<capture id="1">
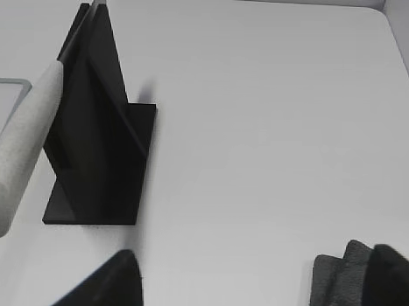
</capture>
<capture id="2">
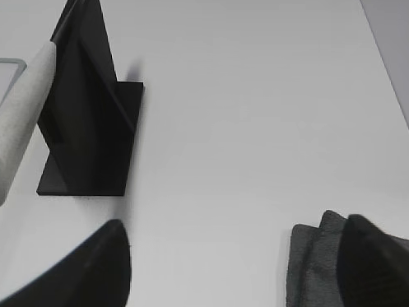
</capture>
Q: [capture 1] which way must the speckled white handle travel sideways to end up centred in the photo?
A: right
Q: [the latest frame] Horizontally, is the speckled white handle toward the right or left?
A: left
